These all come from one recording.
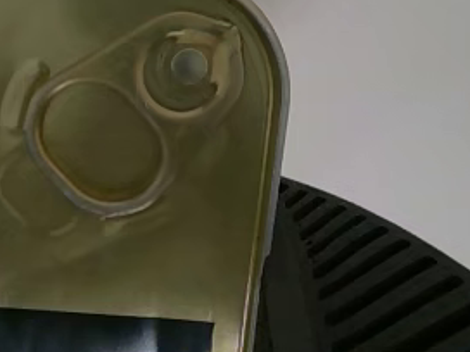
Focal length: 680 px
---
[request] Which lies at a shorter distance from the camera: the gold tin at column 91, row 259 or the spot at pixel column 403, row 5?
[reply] the gold tin at column 91, row 259
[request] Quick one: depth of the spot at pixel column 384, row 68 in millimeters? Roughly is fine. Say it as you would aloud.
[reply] two hundred three millimetres
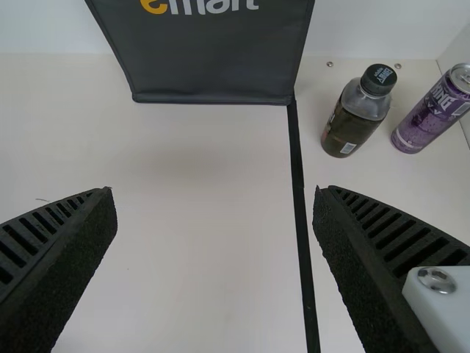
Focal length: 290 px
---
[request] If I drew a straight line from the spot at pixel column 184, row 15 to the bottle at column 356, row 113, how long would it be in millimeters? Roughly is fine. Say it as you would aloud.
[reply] two hundred sixty-seven millimetres
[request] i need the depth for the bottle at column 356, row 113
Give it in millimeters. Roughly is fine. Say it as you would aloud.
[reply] three hundred ninety millimetres
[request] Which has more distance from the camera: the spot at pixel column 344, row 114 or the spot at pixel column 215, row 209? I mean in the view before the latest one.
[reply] the spot at pixel column 344, row 114
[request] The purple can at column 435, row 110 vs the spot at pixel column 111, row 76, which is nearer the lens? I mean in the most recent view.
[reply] the purple can at column 435, row 110
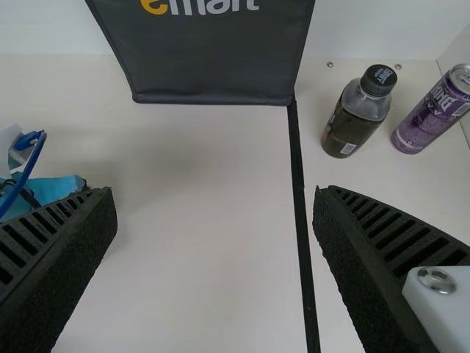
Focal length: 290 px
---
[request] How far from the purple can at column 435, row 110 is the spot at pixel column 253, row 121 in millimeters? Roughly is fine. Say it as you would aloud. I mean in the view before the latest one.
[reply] two hundred eighty millimetres
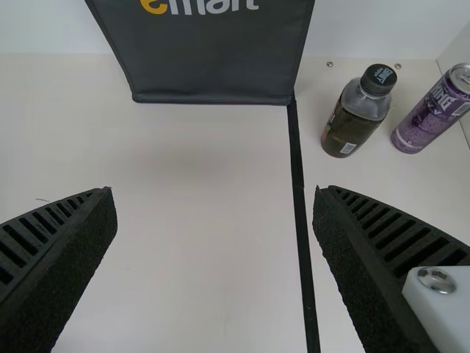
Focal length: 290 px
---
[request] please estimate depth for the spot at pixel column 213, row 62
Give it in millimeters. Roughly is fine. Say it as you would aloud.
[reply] four hundred sixty millimetres
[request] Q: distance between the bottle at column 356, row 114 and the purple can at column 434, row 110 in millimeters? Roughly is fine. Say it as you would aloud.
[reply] one hundred twenty-one millimetres
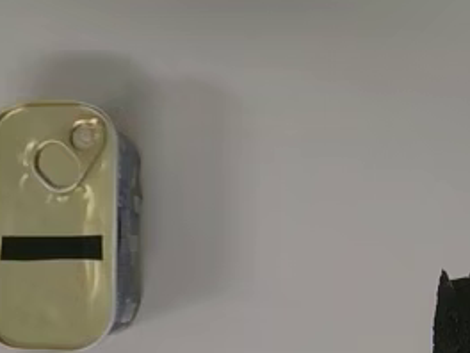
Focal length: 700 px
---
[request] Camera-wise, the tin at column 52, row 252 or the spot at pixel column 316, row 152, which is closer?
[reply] the tin at column 52, row 252
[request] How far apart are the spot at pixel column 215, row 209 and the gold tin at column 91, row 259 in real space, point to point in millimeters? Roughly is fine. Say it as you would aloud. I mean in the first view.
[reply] nineteen millimetres
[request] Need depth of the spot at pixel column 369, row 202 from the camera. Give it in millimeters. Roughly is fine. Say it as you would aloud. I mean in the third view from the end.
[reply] ninety-four millimetres
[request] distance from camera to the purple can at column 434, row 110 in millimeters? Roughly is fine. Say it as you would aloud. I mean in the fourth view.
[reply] four hundred eight millimetres
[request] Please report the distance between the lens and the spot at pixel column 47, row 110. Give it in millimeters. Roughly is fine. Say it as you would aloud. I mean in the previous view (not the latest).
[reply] five hundred thirty-two millimetres
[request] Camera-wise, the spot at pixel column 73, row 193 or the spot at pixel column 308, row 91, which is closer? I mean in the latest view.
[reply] the spot at pixel column 73, row 193
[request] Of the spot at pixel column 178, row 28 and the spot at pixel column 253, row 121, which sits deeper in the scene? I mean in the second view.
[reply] the spot at pixel column 253, row 121
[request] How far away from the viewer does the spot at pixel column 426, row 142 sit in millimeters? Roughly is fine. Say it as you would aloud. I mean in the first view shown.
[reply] two hundred twelve millimetres
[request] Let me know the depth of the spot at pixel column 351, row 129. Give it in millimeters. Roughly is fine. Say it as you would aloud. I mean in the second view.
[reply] four hundred seventeen millimetres
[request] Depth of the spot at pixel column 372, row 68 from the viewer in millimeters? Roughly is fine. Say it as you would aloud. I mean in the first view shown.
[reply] two hundred three millimetres
